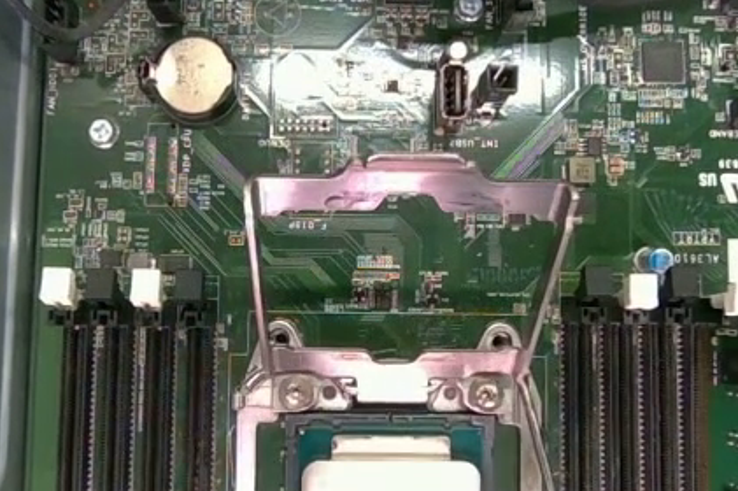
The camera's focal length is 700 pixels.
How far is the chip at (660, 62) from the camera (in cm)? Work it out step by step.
Real size ~ 1.2 cm
Endpoints: (640, 62), (684, 62)
Size in the image = 684 - 640 = 44 px
Distance = focal length * real size / size in the image = 700 * 1.2 / 44 = 19.1 cm
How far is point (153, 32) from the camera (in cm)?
18.2
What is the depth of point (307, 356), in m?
0.173
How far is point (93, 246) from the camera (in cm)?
17.7
